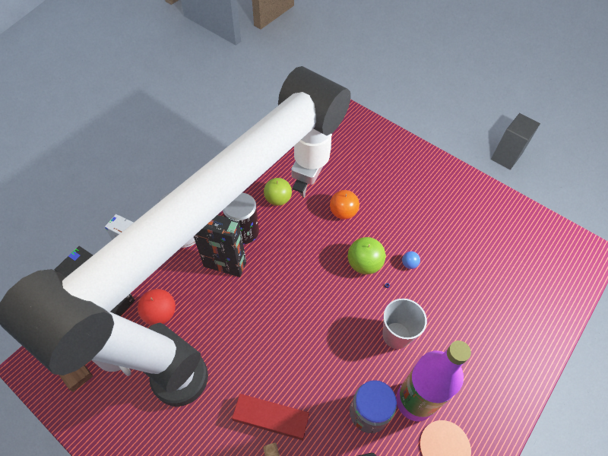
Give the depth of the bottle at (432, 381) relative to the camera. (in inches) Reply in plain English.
The z-distance from the camera to the bottle at (432, 381) is 29.7 in.
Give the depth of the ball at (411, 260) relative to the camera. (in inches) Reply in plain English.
The z-distance from the camera to the ball at (411, 260) is 42.0 in.
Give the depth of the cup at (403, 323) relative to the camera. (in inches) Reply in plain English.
The z-distance from the camera to the cup at (403, 323) is 40.0 in.
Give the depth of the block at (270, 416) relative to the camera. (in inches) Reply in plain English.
The z-distance from the camera to the block at (270, 416) is 35.4 in.
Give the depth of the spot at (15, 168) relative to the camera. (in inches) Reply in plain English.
The z-distance from the camera to the spot at (15, 168) is 92.8 in.
